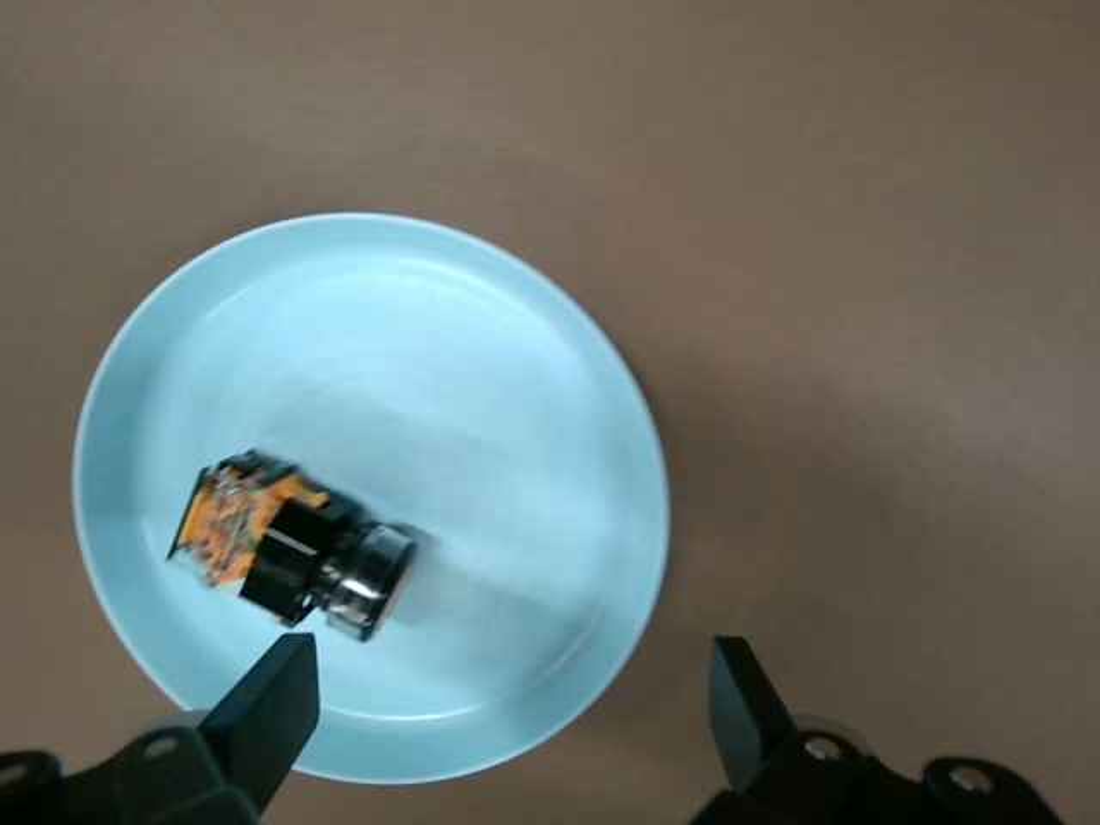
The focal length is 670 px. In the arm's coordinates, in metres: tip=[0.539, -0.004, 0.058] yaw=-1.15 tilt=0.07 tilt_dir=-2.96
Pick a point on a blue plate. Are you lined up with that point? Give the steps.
Blue plate: pixel (380, 351)
Going straight down, the gripper lands at: (527, 577)
Gap right in the picture ≈ -0.044 m
Gap up in the picture ≈ 0.077 m
Picture right, in the arm's axes = (cos(yaw), sin(yaw)) = (cos(-1.15), sin(-1.15)) = (0.408, -0.913)
Picture up, in the arm's axes = (-sin(yaw), cos(yaw)) = (0.913, 0.408)
Move = gap right × picture right + gap up × picture up = -0.044 × (0.408, -0.913) + 0.077 × (0.913, 0.408) = (0.052, 0.072) m
Target = tip + move = (0.539, -0.004) + (0.052, 0.072) = (0.591, 0.068) m
Distance to move = √(0.052² + 0.072²) = 0.089 m
Lined up (within 0.02 m)? 0.089 ≥ 0.02, so no
